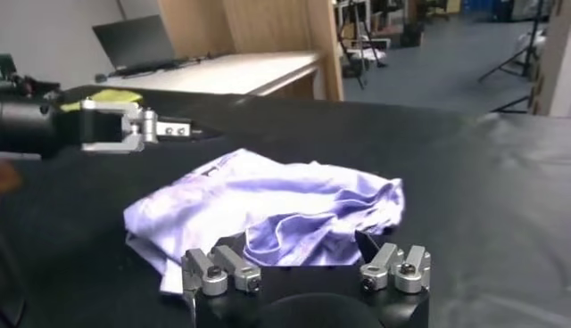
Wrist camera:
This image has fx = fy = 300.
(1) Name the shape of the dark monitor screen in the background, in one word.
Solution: Rectangular
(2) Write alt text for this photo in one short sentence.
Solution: A robot gripper faces a crumpled piece of lavender cloth on a black surface, with another robot arm at the left.
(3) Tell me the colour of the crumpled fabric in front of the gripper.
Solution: The crumpled fabric is pale lavender.
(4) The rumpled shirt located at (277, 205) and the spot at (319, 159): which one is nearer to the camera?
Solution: The rumpled shirt located at (277, 205) is closer to the camera.
